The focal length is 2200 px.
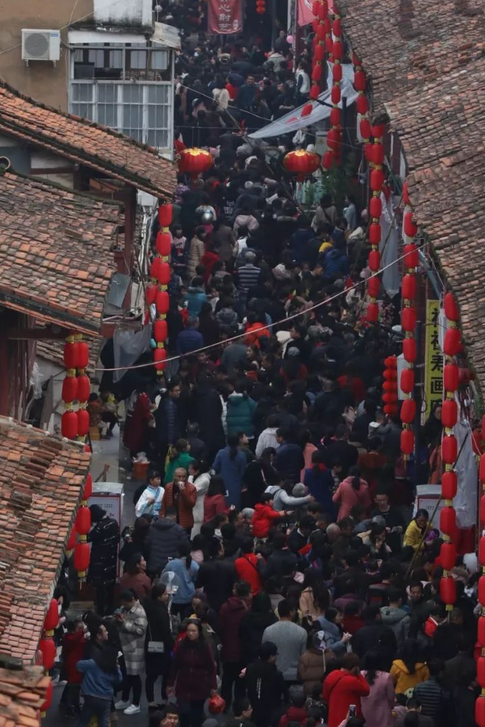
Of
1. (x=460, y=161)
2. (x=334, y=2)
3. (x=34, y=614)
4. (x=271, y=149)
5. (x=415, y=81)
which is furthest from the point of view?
(x=271, y=149)

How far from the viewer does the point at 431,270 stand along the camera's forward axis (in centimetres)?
3073

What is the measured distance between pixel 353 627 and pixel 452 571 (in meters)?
1.92

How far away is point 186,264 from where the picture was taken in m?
39.2

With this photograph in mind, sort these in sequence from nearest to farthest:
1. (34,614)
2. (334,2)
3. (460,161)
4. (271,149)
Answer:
(34,614)
(460,161)
(334,2)
(271,149)

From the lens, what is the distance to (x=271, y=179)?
146 feet

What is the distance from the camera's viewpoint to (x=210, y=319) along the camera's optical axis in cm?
3463

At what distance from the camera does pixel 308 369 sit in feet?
108

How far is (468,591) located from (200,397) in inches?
279

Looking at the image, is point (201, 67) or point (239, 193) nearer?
point (239, 193)

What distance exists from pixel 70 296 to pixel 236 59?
3492 cm

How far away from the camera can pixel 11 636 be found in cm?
1746

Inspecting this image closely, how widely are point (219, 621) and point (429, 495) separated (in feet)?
17.2

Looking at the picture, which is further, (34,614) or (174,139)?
(174,139)

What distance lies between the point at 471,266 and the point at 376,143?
14.0m

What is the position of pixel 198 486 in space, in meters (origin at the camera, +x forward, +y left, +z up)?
(28.43, 0.57, -1.59)

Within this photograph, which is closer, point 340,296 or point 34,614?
point 34,614

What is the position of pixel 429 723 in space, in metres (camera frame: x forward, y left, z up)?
(20.75, -1.77, -3.41)

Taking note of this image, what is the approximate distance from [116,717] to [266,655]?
264 centimetres

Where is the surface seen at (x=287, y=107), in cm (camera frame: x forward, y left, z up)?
(5076, -104, 591)

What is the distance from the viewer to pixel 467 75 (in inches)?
1227

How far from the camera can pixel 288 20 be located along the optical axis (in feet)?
195

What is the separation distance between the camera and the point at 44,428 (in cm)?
2642
